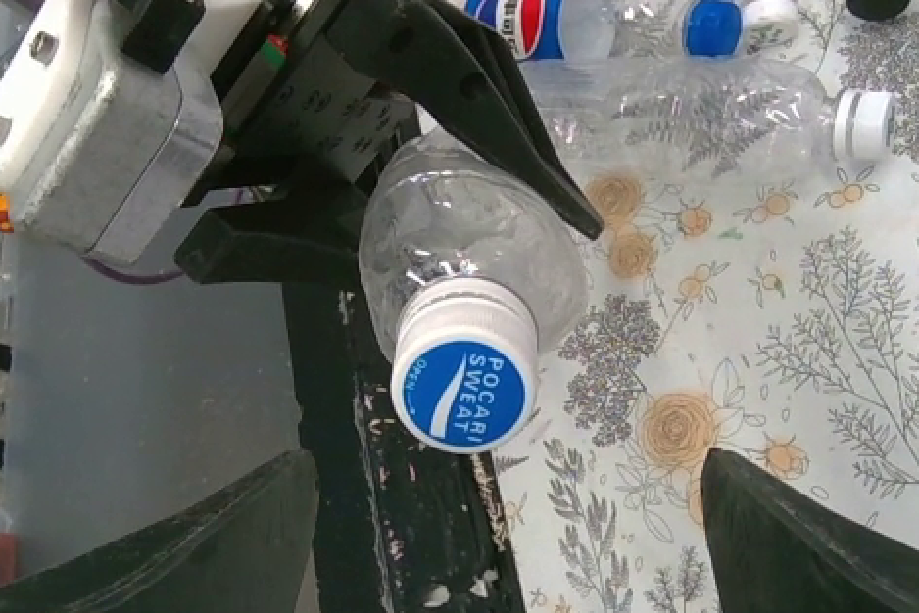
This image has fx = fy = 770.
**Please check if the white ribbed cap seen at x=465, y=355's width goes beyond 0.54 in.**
Yep.

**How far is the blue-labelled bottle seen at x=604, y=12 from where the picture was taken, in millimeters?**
431 mm.

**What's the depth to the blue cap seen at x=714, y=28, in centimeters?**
40.0 cm.

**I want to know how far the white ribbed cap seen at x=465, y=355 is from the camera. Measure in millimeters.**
149 mm.

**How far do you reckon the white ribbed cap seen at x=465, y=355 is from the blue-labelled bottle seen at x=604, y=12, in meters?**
0.349 m.

